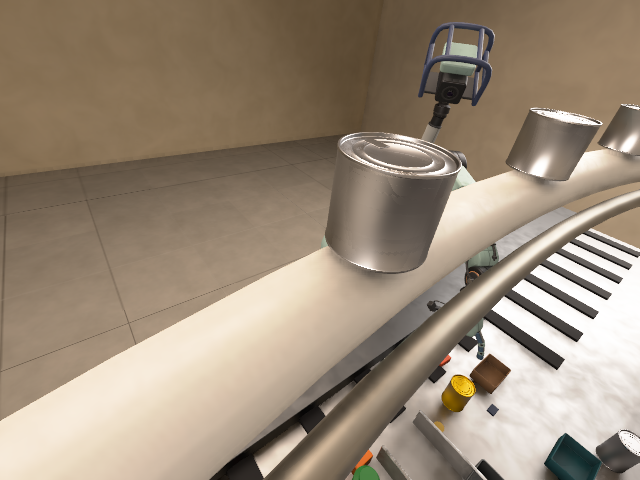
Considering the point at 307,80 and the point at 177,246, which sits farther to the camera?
the point at 307,80

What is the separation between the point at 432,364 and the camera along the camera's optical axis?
1.077ft

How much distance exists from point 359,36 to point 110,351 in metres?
5.40

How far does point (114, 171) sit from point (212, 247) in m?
1.96

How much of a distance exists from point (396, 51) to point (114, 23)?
3902 millimetres

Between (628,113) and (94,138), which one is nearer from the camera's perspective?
(628,113)

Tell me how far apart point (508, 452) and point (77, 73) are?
443.4cm

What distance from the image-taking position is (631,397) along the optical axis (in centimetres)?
92.4

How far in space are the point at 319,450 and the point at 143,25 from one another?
4.36 m

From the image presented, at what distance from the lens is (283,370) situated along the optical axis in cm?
22.6

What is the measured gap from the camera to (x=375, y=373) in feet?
1.00

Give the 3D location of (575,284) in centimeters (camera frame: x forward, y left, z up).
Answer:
(135.3, -111.8, -19.5)

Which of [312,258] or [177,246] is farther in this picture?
[177,246]

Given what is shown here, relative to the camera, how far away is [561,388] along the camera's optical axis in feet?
3.03

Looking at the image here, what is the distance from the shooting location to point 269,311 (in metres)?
0.24

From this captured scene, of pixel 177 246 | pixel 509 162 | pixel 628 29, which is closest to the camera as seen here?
pixel 509 162

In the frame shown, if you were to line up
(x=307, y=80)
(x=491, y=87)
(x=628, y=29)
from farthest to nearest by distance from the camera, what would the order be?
(x=307, y=80)
(x=491, y=87)
(x=628, y=29)

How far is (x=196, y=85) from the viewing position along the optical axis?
3914mm

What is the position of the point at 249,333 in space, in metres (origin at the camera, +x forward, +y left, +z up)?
(0.225, 0.051, -0.068)

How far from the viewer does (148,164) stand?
3.86 metres

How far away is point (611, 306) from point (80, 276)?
10.037 feet

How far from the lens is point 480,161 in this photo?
444.8 cm

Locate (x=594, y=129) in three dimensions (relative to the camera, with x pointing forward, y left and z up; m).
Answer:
(0.510, -0.452, 0.182)
